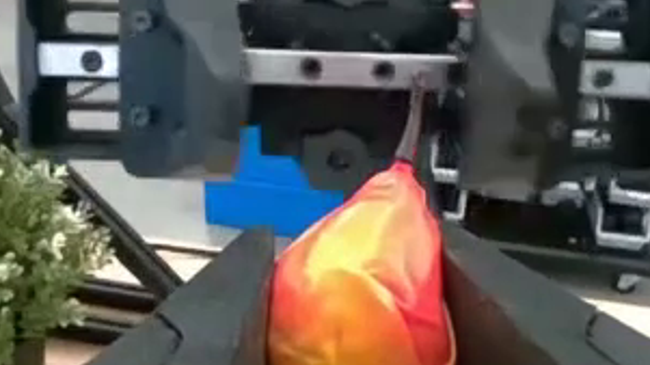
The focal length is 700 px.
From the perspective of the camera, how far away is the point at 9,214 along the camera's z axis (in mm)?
469

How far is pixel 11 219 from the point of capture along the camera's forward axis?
1.544 feet

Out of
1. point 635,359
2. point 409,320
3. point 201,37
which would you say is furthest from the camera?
point 201,37

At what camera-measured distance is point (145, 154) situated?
17.8 centimetres

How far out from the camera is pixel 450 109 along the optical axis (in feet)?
0.642

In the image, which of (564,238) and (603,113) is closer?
(603,113)

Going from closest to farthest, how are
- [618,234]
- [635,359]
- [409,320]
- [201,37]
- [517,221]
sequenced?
[635,359] < [409,320] < [201,37] < [618,234] < [517,221]

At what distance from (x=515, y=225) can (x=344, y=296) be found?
7.634 feet

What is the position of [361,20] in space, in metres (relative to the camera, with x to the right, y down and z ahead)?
(0.010, -0.047, 0.198)

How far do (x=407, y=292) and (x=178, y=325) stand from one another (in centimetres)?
3.0

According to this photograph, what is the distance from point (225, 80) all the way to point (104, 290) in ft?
1.916

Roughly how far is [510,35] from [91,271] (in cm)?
42.0

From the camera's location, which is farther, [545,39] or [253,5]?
[253,5]

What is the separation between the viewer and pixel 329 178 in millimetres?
210

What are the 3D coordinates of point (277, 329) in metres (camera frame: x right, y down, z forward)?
(-0.006, 0.018, 0.088)

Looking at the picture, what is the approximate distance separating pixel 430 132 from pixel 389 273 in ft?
0.390

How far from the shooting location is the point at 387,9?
19.9 cm

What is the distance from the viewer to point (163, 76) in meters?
0.170

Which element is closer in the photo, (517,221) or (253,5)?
(253,5)

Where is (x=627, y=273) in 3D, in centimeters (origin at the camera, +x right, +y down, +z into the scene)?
(89.3, 26.5, 215.2)

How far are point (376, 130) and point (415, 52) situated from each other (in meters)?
0.025

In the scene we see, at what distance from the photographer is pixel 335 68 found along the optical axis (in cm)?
19.0

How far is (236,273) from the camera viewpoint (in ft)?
0.280
